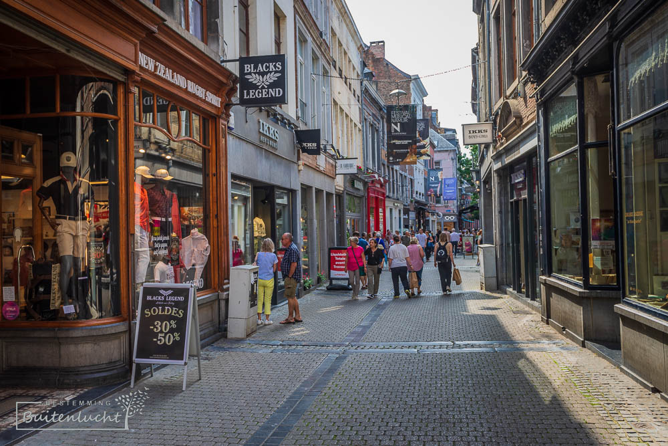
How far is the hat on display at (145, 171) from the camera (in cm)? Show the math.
Edges: (135, 168), (153, 176)
Actual span ≈ 28.6 cm
Span in the image = √((153 - 135)² + (176 - 168)²) = 20 px
Focal length ≈ 580 px
Distance = focal length · actual span / span in the image = 580 · 28.6 / 20 = 829.4 cm
